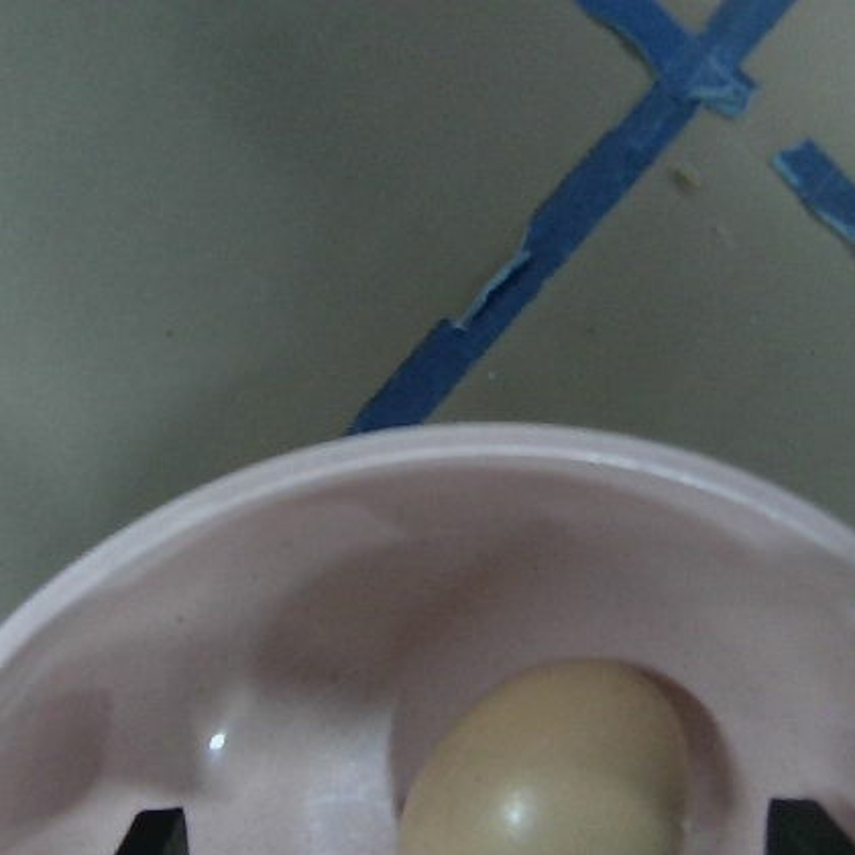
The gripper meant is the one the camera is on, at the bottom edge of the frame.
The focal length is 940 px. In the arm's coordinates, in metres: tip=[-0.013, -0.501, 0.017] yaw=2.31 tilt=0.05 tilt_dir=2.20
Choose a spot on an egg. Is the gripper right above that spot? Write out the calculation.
Egg: pixel (544, 819)
Going straight down, the gripper lands at: (469, 829)
Offset right in the image ≈ 0.010 m
Offset up in the image ≈ 0.007 m
Image right, in the arm's axes = (cos(yaw), sin(yaw)) = (cos(2.31), sin(2.31)) = (-0.674, 0.739)
Image up, in the arm's axes = (-sin(yaw), cos(yaw)) = (-0.739, -0.674)
Move = offset right · image right + offset up · image up = 0.010 · (-0.674, 0.739) + 0.007 · (-0.739, -0.674) = (-0.012, 0.003) m
Goal = tip + move = (-0.013, -0.501) + (-0.012, 0.003) = (-0.025, -0.498) m
Distance to move = √((-0.012)² + 0.003²) = 0.012 m
Lined up (within 0.02 m)? 0.012 < 0.02, so yes
